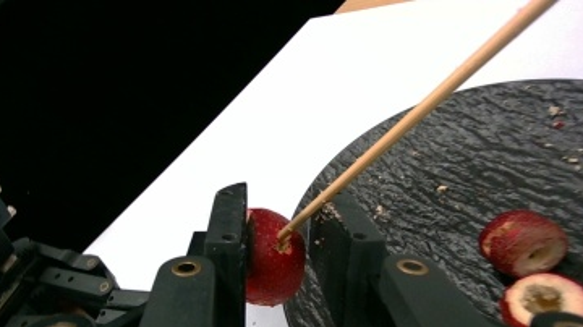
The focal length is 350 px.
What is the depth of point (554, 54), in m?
0.236
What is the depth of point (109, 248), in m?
0.471
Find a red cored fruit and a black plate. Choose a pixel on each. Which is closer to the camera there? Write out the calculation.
Red cored fruit: at (522, 238), depth ≈ 14.1 cm
Black plate: at (502, 146), depth ≈ 20.0 cm
Depths: 14.1 < 20.0
Answer: red cored fruit
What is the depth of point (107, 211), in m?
1.098
